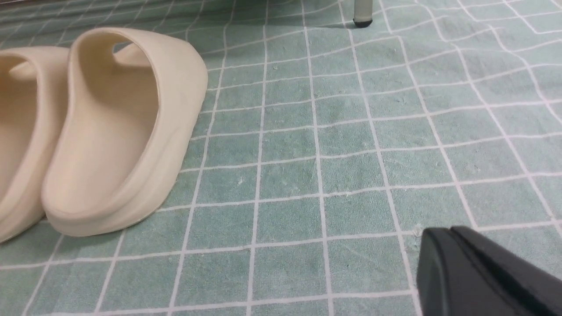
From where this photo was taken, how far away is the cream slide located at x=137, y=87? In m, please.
I'd estimate 0.378 meters.

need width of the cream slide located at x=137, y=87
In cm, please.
About 9.9 centimeters across.

